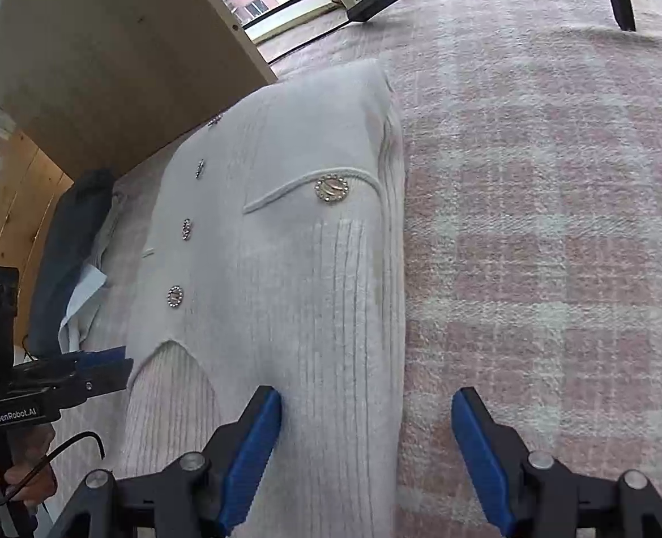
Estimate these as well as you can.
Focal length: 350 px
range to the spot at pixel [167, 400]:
6.5 in.
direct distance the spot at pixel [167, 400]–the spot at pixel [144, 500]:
4.5 in.
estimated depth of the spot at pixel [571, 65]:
5.8 in.
